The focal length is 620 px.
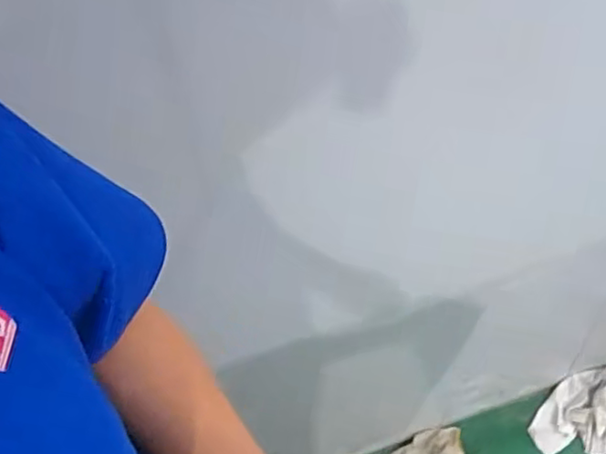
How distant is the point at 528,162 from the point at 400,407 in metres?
0.679

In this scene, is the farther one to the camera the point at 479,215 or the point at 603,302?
the point at 603,302

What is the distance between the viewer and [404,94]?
0.787 m

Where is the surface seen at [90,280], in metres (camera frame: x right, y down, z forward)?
(-0.106, 0.029, 0.329)

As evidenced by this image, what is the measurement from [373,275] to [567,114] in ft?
1.096

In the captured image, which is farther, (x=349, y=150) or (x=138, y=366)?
(x=349, y=150)

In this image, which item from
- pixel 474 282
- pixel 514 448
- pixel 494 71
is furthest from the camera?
pixel 514 448

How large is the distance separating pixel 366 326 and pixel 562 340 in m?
0.649

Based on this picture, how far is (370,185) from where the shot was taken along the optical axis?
2.835ft

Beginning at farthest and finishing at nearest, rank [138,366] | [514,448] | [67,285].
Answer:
[514,448]
[138,366]
[67,285]

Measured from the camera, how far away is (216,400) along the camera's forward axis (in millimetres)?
391

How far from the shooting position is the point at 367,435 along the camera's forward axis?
1.292m

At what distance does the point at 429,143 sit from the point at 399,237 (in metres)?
0.144

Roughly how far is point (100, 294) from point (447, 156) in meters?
0.590

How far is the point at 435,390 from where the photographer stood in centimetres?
130.6

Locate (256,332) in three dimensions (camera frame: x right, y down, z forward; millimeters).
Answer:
(-61, 145, 845)

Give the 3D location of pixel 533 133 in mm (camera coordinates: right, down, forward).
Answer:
(294, -117, 787)

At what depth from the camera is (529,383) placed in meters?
1.379

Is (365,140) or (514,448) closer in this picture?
(365,140)

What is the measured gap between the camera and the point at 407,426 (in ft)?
4.192

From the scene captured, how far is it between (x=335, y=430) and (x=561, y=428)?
520mm

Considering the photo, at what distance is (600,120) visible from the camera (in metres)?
0.750

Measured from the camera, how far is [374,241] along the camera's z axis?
89.4 centimetres
